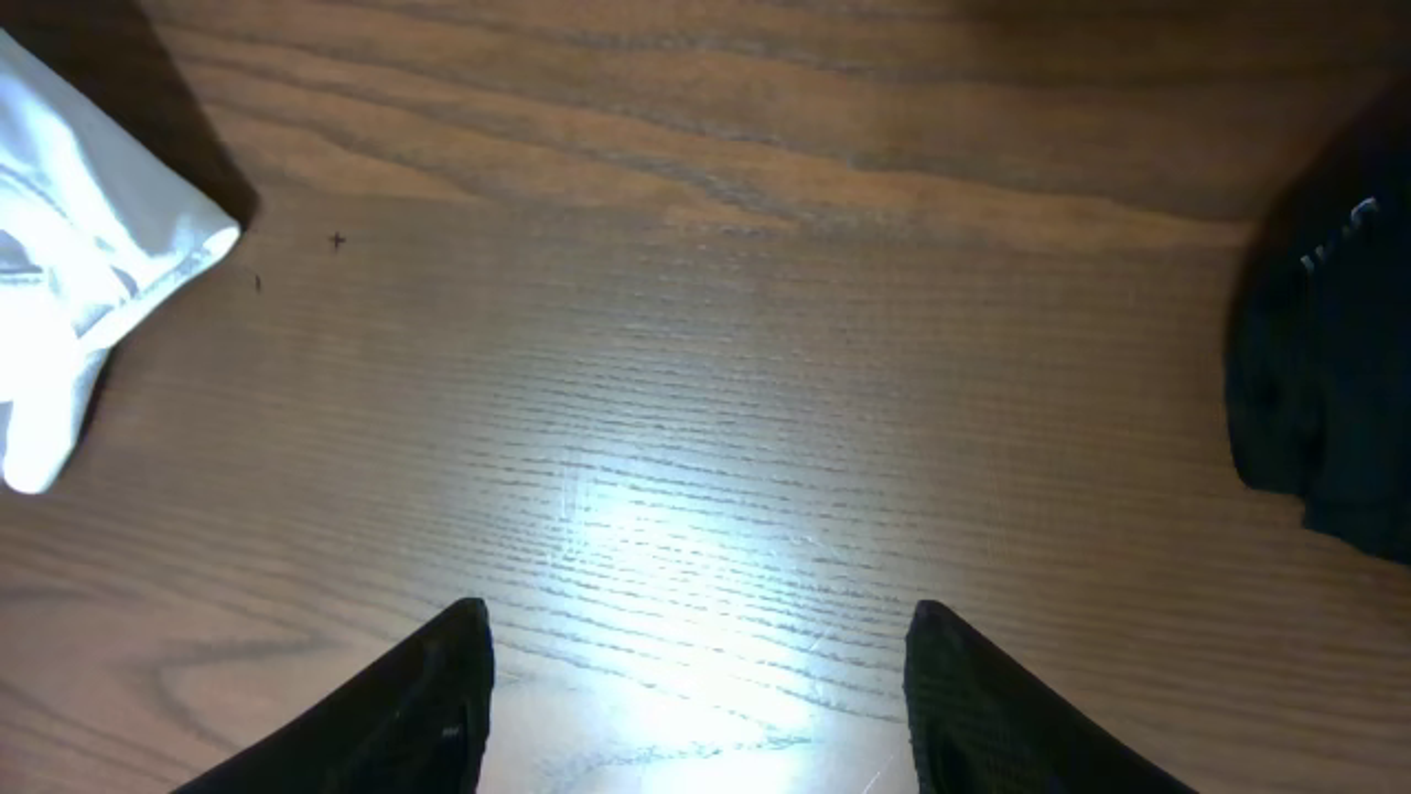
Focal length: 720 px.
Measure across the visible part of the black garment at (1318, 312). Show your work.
Real size ≈ 9.2 cm
Opposite edges: (1318, 195), (1318, 530)
Size in the image = 530 − 195 = 335 px
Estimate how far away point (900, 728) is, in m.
0.253
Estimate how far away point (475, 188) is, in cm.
24.0
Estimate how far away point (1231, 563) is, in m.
0.220
